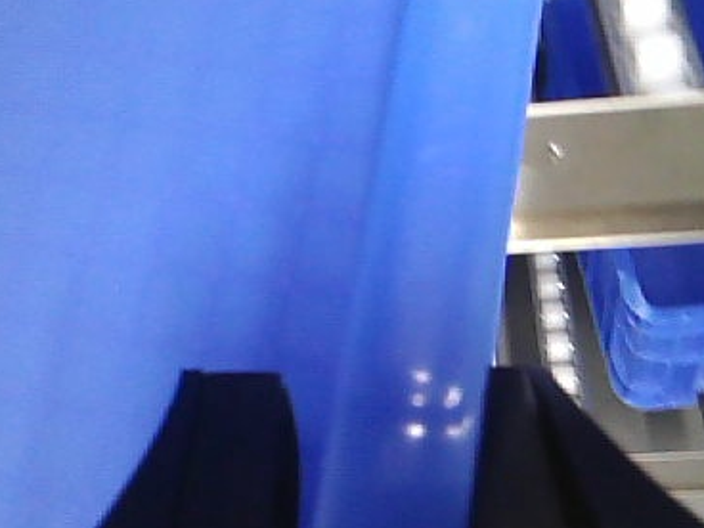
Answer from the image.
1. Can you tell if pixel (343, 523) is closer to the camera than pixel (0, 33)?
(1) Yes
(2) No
1
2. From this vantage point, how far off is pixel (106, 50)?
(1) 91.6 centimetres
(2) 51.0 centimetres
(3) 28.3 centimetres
3
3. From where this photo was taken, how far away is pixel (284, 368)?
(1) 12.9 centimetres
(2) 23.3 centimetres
2
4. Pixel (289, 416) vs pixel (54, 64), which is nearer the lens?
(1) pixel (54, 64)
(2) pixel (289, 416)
2
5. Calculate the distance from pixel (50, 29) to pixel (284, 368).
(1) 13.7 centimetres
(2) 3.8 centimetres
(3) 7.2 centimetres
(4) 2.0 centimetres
1
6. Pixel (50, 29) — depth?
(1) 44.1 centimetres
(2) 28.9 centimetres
2
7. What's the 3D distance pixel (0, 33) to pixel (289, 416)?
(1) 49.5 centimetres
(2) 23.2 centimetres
2
